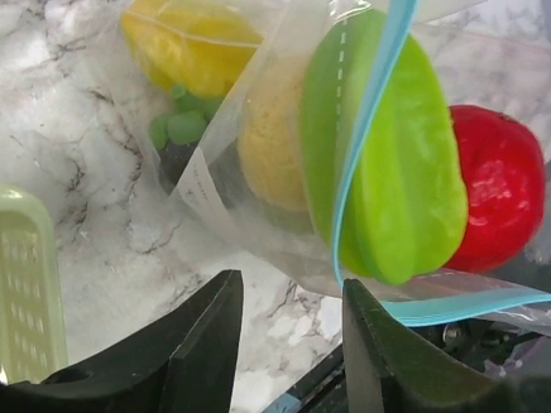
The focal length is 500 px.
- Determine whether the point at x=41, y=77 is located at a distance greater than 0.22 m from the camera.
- Yes
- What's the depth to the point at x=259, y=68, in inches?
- 7 in
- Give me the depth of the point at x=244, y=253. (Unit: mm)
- 352 mm
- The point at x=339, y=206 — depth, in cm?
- 15 cm
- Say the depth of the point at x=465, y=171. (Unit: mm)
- 184 mm
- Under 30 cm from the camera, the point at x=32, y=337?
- Yes
